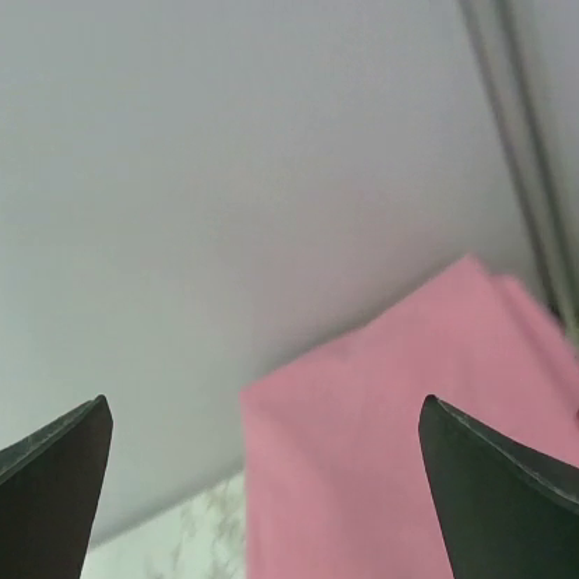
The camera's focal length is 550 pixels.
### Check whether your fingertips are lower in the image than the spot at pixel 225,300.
Yes.

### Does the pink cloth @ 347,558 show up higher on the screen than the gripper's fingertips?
No.

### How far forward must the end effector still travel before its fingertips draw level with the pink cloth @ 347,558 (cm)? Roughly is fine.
Roughly 4 cm.

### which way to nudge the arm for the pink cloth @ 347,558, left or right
From what I can see, right.

